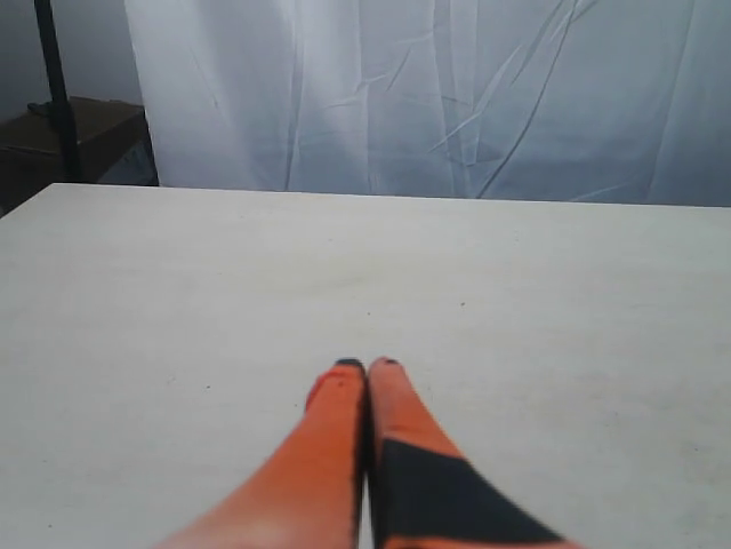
What's the range from the camera to the spot at pixel [297, 223]? Use millimetres. No need to be exact. Answer: 623
Is the camera closer to the spot at pixel [396, 111] than to the spot at pixel [663, 492]? (yes/no) Answer: No.
Estimate how far the spot at pixel [208, 381] lies from the spot at pixel [122, 229] in the physical scene. Use millimetres. No need to be exact. Answer: 274
